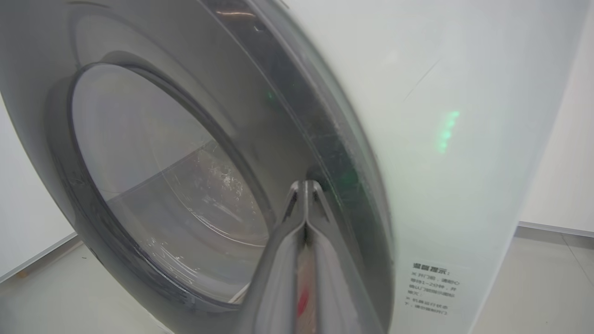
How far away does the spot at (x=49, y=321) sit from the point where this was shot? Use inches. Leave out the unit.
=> 20.9
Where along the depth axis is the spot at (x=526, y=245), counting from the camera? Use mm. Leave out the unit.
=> 606
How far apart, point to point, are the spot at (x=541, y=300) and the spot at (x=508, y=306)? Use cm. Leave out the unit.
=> 9.7
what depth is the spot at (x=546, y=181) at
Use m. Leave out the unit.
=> 0.517
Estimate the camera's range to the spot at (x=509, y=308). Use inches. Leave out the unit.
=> 20.5
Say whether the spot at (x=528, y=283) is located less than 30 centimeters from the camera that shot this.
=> no
